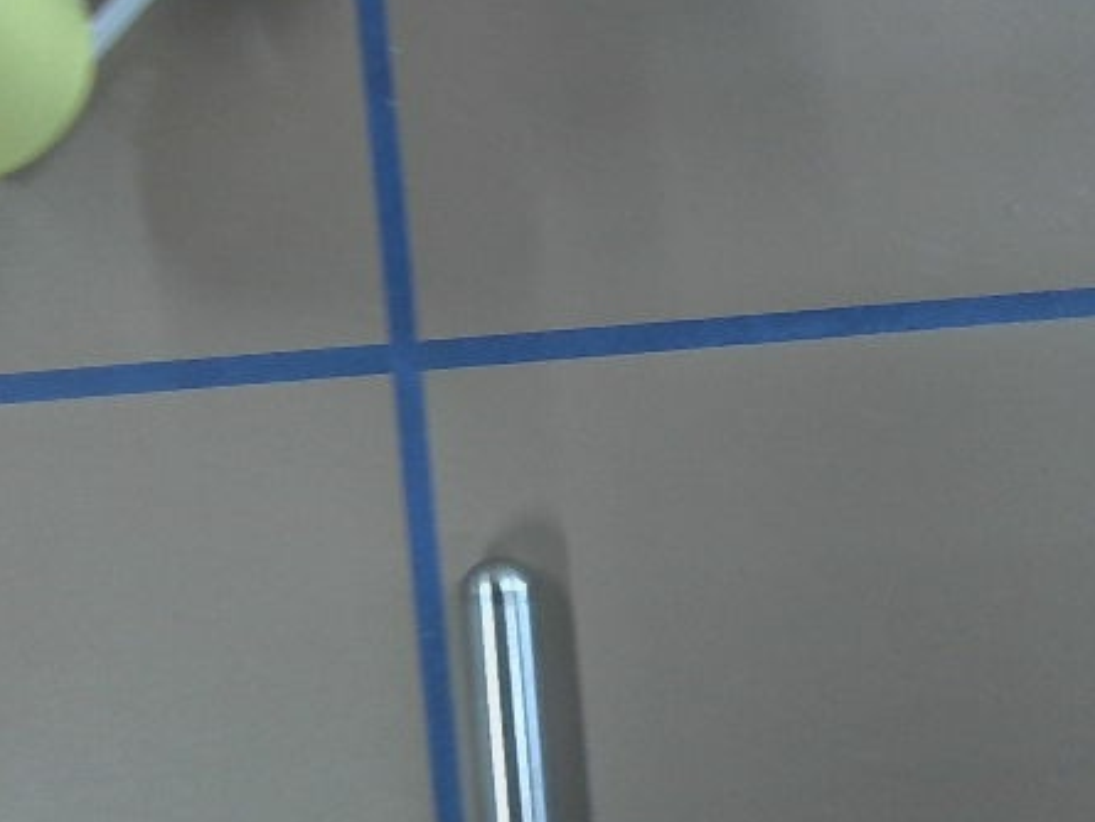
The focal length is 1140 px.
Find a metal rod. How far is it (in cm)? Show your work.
Location: (503, 606)
Edge pixels: (480, 744), (542, 739)
Apparent span = sqrt((542 - 480)^2 + (744 - 739)^2) = 62 px
Real span ≈ 2.1 cm
Depth = focal length * real span / apparent span = 1140 * 2.1 / 62 = 38.6 cm
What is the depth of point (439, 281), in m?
0.380
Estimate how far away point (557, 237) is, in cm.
38.0
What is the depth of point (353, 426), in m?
0.379
